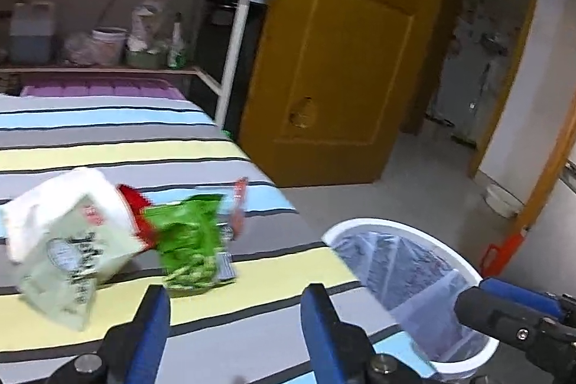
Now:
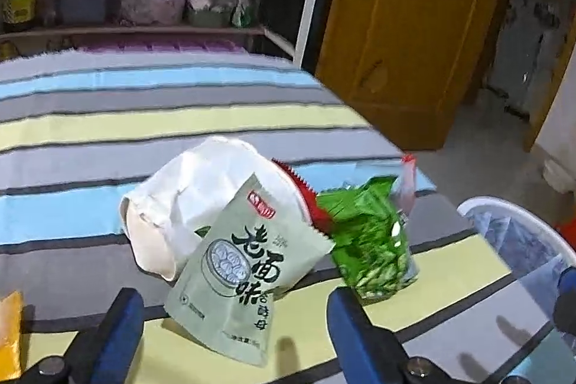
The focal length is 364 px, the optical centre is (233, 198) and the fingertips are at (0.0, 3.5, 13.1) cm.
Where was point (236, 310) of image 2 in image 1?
[67, 290]
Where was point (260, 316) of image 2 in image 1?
[80, 294]
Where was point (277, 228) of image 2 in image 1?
[102, 232]
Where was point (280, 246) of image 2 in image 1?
[102, 244]
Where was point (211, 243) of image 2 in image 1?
[49, 240]
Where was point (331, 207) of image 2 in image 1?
[154, 218]
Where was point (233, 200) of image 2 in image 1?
[70, 211]
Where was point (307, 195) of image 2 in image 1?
[136, 210]
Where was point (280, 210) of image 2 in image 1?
[109, 219]
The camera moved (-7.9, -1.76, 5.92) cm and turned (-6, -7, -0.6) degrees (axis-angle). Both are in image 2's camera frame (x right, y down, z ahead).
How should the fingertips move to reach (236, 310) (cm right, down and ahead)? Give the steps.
Same point in image 1: (67, 290)
Lens distortion: too large to triangulate
Depth by eye ~ 15.9 cm
Right of the camera = (x - centre x) * depth / focal length = (236 - 233) * 15.9 / 364 = 0.1 cm
Down from the camera = (y - centre y) * depth / focal length = (310 - 198) * 15.9 / 364 = 4.9 cm
Offset = (right, down, depth) - fingertips = (0.1, 4.9, 15.9) - (0.0, 3.5, 13.1) = (0.1, 1.4, 2.8) cm
Between the fingers? no
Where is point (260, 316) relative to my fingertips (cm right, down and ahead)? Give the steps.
Same point in image 1: (80, 294)
Lens distortion: too large to triangulate
Depth by eye ~ 15.6 cm
Right of the camera ~ 1.2 cm
Down from the camera ~ 5.3 cm
Offset = (right, down, depth) - fingertips = (1.2, 5.3, 15.6) - (0.0, 3.5, 13.1) = (1.2, 1.8, 2.5) cm
Between the fingers? no
